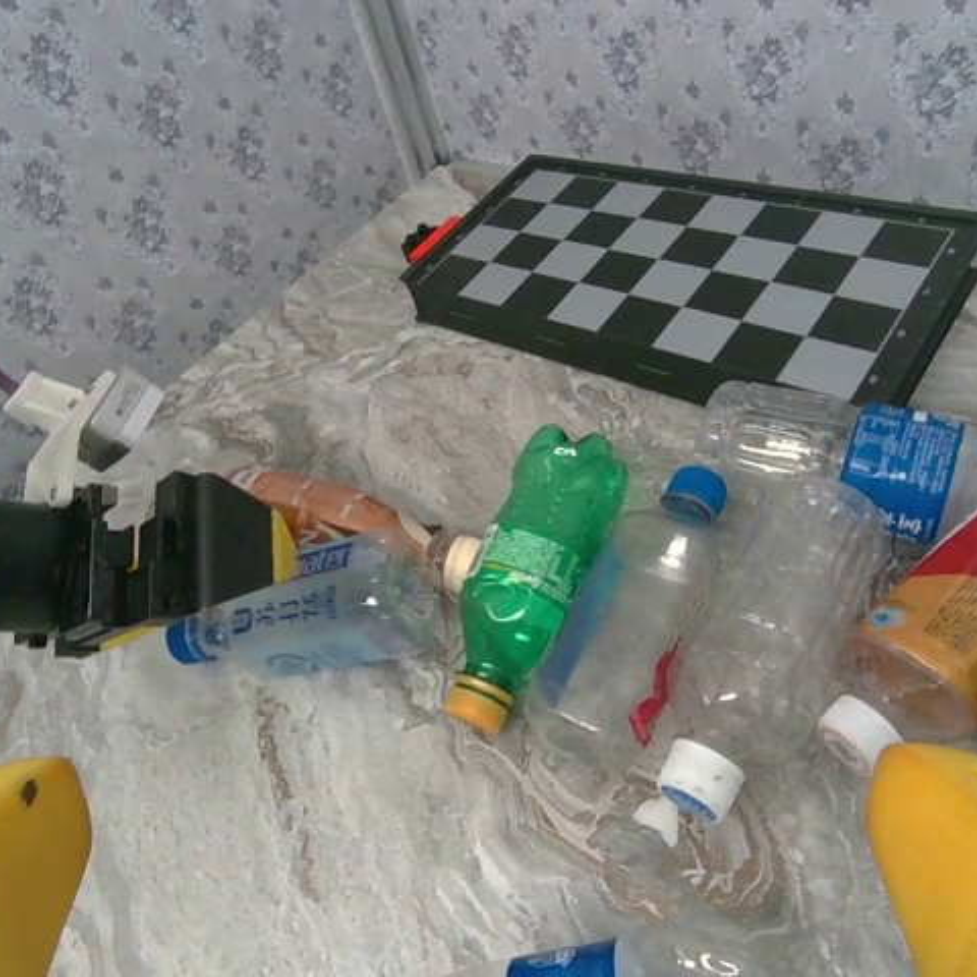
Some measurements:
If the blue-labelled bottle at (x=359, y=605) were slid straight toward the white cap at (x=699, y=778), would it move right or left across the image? right
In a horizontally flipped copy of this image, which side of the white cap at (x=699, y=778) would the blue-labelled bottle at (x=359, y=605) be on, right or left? right
